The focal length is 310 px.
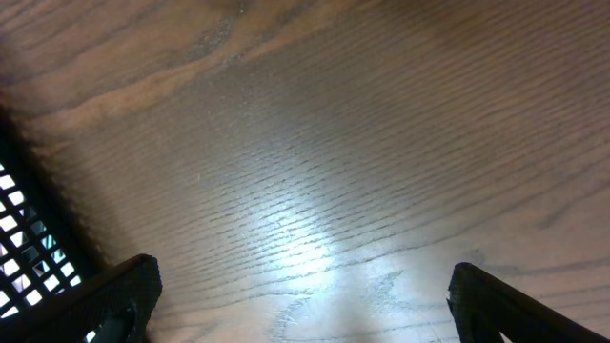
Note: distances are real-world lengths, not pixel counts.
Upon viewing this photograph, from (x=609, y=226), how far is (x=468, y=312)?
20.6 cm

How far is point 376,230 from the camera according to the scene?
224mm

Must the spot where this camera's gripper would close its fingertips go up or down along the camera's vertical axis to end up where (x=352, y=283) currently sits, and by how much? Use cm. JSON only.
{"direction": "down", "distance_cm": 5.3}

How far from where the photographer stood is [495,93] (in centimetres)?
18.8

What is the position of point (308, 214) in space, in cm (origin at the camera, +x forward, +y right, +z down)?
(22.4, 0.4, 3.2)

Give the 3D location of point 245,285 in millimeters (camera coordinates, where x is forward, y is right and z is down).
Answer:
(249, -46, 93)

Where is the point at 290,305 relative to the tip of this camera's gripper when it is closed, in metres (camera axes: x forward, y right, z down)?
(0.157, -0.010, 0.076)

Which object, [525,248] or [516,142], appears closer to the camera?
[516,142]

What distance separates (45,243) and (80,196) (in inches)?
1.51

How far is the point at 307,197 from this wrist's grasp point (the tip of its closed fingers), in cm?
12.6

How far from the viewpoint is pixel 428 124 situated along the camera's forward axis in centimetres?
19.7

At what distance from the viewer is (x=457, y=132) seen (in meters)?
0.197

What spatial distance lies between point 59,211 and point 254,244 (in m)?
0.153

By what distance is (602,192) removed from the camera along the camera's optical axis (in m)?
0.203

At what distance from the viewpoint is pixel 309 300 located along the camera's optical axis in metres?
0.249

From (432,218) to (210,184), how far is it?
0.160 m

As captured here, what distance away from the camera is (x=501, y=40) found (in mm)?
178

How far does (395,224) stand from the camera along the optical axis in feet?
0.727

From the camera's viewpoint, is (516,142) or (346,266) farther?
(346,266)

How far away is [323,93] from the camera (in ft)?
0.643

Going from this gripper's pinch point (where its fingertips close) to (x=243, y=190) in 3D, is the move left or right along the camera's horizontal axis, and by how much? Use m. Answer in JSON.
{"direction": "left", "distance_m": 0.042}

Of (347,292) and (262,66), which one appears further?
(347,292)

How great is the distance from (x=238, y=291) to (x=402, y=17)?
0.752ft

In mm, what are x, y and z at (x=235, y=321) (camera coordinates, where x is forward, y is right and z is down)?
(262, -56, 129)
